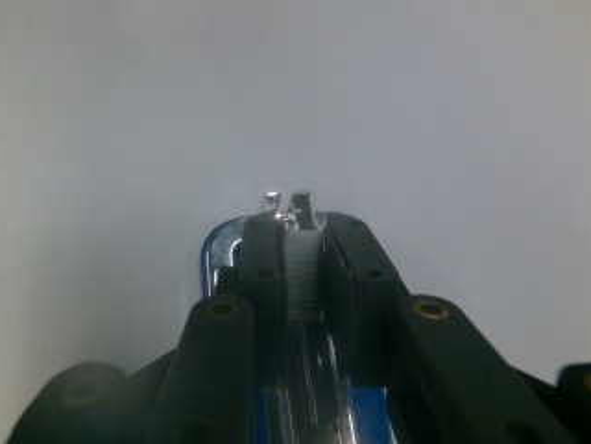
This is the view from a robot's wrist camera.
- What is the distance between the camera and point (560, 357)?
- approximately 6.1 in
- Is point (146, 361) farther from the camera than point (409, 426), or is it the other way around?
- point (146, 361)
- Is point (335, 291) at less than 5 in from the camera? Answer yes or no.
- yes
- Taking point (152, 256) as the reference, how far behind it is point (516, 121) in depth?
- approximately 1.9 in
- Work out how far point (462, 54) is from the camera's viewpoint.
- approximately 8.4 in
- Measure how far point (409, 426) and point (335, 291) are from each other.
- approximately 1.2 in
